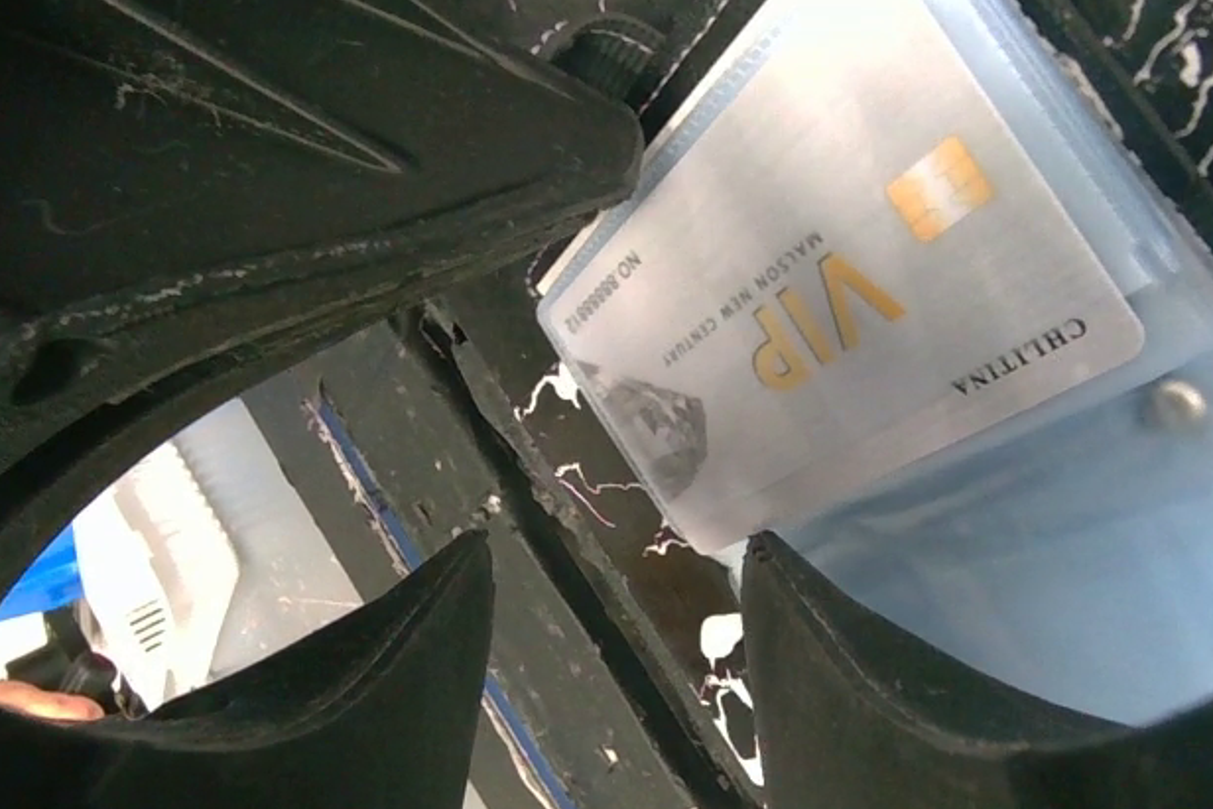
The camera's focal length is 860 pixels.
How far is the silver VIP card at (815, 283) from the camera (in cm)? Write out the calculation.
True size ≈ 6.1 cm
Opposite edges: (696, 94), (924, 455)
Apparent size = √((924 - 696)² + (455 - 94)²) = 427 px
Distance from the camera = focal length · true size / apparent size = 860 · 6.1 / 427 = 12.3 cm
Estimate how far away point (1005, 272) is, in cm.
10.2
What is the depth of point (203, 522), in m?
0.420
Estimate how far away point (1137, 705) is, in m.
0.107
